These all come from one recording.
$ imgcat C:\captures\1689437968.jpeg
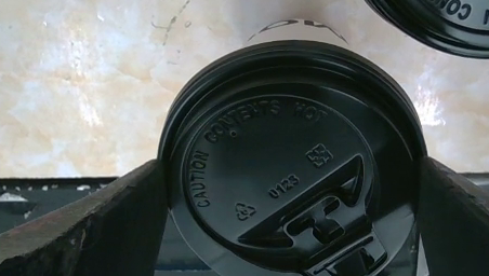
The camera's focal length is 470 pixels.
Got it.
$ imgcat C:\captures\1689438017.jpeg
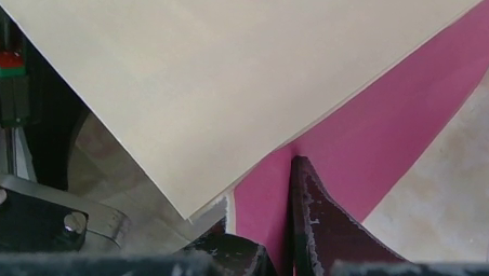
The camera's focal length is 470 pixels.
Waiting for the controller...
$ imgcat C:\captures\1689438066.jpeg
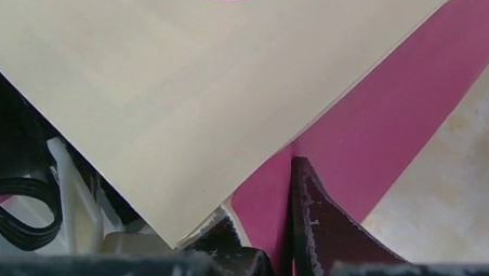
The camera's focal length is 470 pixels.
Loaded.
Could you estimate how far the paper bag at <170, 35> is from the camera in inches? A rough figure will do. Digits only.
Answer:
5
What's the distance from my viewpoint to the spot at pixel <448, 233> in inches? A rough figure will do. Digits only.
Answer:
12
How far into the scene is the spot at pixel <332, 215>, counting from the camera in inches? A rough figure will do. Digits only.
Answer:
4
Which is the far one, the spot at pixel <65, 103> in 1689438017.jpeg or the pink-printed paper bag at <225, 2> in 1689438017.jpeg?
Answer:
spot at pixel <65, 103> in 1689438017.jpeg
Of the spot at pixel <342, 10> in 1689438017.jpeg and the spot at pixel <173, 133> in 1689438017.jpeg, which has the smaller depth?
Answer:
spot at pixel <173, 133> in 1689438017.jpeg
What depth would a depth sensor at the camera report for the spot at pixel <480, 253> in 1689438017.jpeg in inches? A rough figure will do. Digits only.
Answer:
12
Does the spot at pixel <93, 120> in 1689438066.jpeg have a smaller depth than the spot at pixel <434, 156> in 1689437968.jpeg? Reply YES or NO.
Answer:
YES
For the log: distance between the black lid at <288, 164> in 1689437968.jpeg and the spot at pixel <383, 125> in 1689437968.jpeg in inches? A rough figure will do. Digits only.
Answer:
1
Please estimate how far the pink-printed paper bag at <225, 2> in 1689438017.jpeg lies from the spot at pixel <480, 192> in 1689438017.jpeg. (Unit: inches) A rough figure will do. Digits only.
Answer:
10
